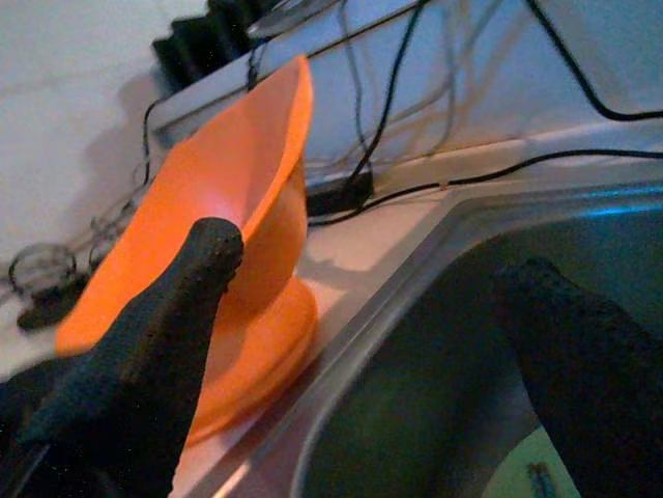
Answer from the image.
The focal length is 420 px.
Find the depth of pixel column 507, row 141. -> Pixel column 507, row 141 sits about 44.5 centimeters away.
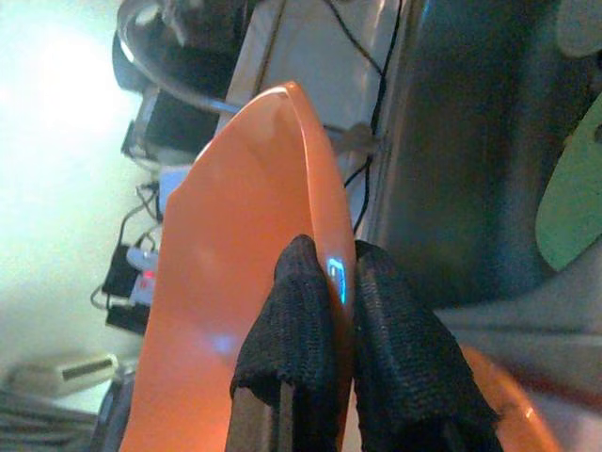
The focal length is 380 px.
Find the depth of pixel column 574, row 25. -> Pixel column 574, row 25 sits about 40.5 centimeters away.
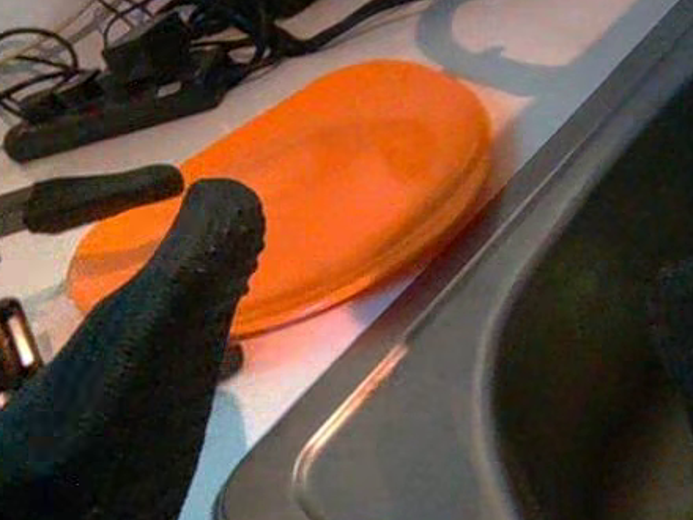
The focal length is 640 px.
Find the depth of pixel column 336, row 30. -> Pixel column 336, row 30 sits about 52.4 centimeters away.
